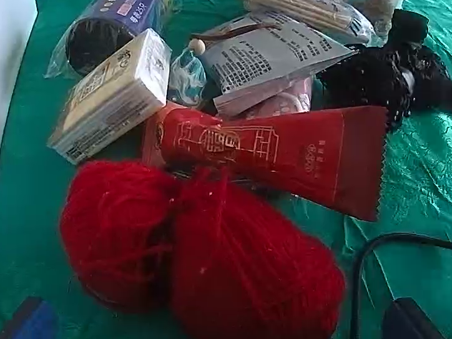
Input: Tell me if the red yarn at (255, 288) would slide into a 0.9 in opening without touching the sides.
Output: no
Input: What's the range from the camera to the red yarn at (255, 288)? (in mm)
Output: 120 mm
